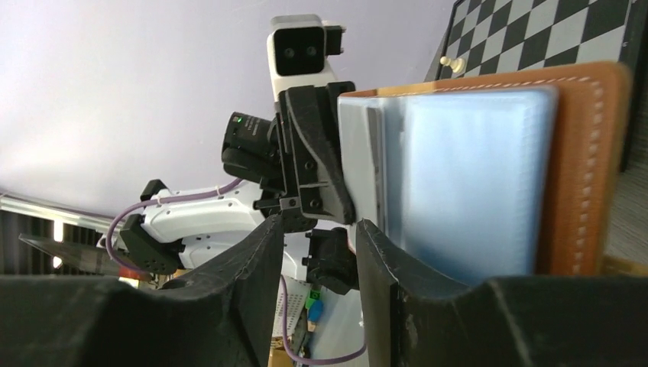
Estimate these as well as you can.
Q: How far are the tips of the gripper jaws from the brown card holder located at (592, 84)? Measure in millimeters. Leave out the unit.
A: 106
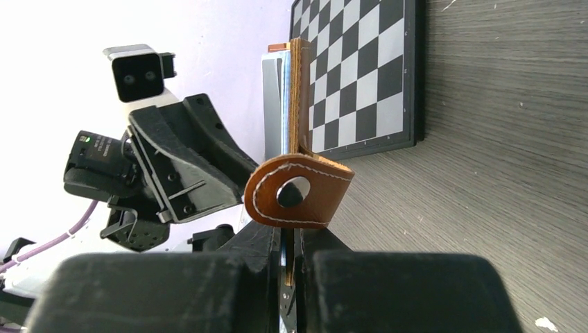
Q: How far are the tips of the gripper jaws from the black-and-white chessboard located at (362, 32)? Measure in millimeters. Leave out the unit.
A: 260
